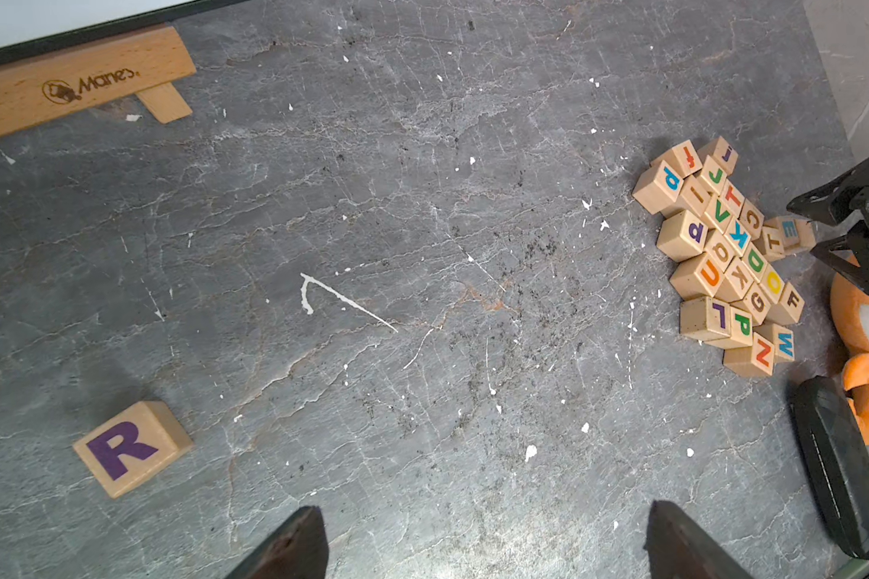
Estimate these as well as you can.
Prompt: Along the approach axis, how far is the wooden stand seen at (23, 84) ahead of the jaws?
Response: 5.1in

Prompt: In the wrist camera's image, what's the vertical gap between the wooden stand seen at (23, 84) and the gripper's pointing direction?
Response: up: 3.6in

Prompt: can u tell if the wooden stand seen at (23, 84) is left or right of gripper
Response: left

